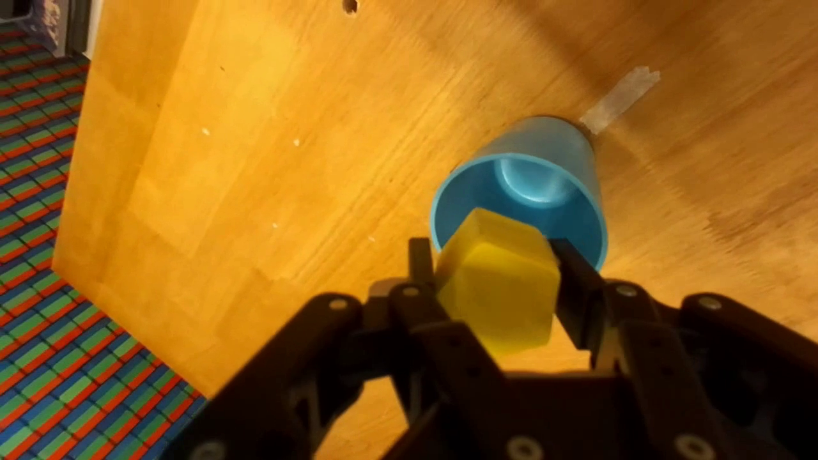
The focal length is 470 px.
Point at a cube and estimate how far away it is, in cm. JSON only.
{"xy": [501, 291], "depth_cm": 14.1}
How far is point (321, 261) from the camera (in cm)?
39.6
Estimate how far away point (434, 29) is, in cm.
26.0
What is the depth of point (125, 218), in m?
0.47
